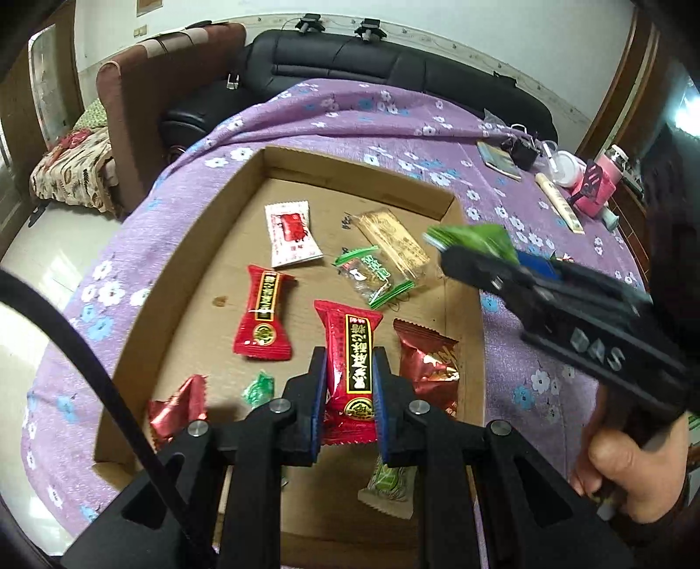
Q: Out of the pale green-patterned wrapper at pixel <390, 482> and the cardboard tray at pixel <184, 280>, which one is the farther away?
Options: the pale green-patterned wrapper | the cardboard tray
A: the cardboard tray
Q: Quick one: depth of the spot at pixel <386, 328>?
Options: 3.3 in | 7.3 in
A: 7.3 in
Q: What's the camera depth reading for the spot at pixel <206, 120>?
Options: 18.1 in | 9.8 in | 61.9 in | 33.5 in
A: 33.5 in
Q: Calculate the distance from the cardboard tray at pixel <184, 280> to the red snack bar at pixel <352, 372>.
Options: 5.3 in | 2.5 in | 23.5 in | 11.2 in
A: 5.3 in
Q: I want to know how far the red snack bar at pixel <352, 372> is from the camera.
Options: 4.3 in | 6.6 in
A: 4.3 in
